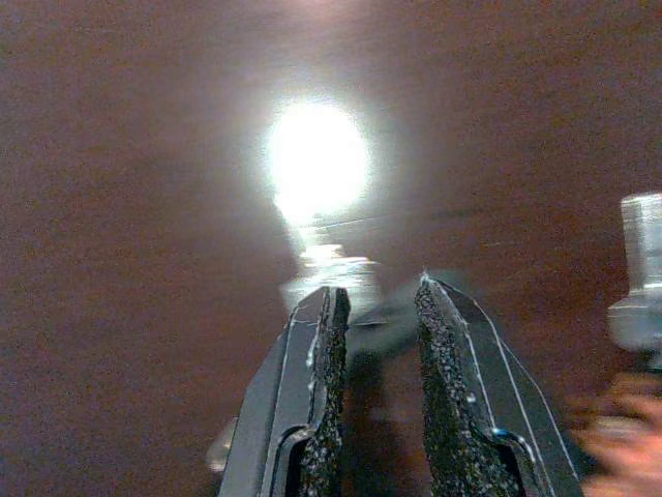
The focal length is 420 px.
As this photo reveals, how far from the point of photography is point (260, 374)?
0.260ft

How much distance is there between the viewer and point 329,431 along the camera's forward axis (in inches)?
2.85

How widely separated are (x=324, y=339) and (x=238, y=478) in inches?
1.18

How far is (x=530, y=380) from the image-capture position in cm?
7.4

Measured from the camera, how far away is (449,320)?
89 mm

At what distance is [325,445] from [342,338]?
1.26 inches

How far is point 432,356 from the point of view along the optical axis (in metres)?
0.089

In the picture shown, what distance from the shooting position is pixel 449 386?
0.252 feet

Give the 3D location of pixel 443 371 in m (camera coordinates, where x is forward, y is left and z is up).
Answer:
(0.081, -0.021, -0.024)

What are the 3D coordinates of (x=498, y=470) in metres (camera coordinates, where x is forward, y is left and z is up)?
(0.064, -0.025, -0.034)

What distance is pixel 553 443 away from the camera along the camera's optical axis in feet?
0.211

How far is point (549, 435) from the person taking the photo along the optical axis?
65 millimetres

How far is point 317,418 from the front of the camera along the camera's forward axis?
0.070 metres

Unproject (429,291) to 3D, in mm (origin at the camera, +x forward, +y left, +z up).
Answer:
(105, -23, -11)

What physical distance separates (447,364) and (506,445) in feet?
0.060

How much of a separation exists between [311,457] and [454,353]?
0.032m
